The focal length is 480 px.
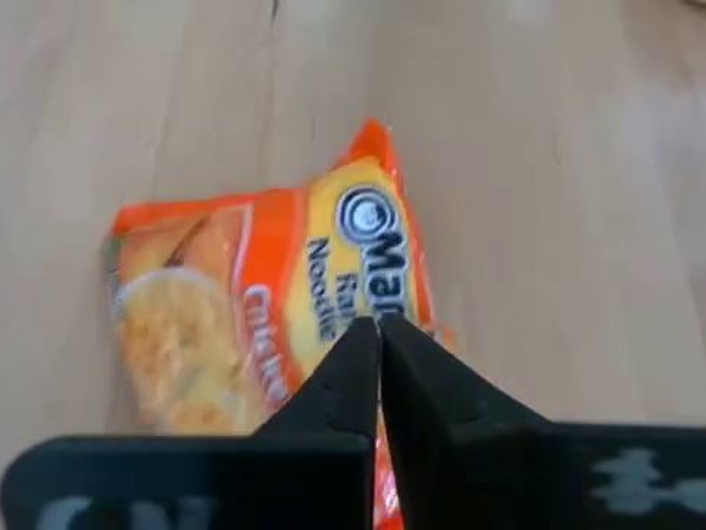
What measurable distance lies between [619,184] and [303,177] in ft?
0.598

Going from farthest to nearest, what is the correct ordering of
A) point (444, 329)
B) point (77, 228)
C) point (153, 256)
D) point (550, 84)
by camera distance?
point (550, 84) > point (444, 329) > point (77, 228) > point (153, 256)

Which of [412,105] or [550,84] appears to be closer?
[412,105]

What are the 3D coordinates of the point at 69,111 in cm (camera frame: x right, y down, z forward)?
(-11.4, -6.2, 18.5)

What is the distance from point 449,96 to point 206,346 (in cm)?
19.0

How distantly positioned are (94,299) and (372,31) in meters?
0.192

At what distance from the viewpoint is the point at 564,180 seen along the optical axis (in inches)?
10.30

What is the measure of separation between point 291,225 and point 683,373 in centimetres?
21.4

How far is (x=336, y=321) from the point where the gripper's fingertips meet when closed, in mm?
30

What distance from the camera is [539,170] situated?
258mm

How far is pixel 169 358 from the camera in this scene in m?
0.133

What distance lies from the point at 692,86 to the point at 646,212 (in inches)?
4.84

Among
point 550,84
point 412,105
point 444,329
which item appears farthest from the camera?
point 550,84

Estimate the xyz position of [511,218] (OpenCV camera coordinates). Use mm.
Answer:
(77, -23, 241)

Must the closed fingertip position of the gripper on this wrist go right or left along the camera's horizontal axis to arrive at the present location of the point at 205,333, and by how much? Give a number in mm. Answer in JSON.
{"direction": "left", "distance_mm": 46}

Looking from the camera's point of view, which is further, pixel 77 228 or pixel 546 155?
pixel 546 155

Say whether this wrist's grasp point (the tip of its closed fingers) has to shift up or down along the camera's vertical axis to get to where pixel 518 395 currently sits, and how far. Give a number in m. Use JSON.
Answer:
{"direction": "down", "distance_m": 0.037}

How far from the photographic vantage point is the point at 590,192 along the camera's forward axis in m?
0.265

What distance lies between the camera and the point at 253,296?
0.136m

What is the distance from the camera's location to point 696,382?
243mm

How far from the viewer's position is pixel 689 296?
10.30 inches

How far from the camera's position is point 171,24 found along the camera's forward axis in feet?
0.707

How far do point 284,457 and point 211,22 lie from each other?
23.5 centimetres

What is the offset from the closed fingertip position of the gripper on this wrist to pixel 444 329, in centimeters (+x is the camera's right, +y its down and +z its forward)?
(3.4, 0.8, 9.5)

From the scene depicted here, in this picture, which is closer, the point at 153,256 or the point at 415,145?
the point at 153,256

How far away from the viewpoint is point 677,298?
0.848ft

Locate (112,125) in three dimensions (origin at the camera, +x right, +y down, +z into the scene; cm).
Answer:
(-9.8, -5.7, 18.9)
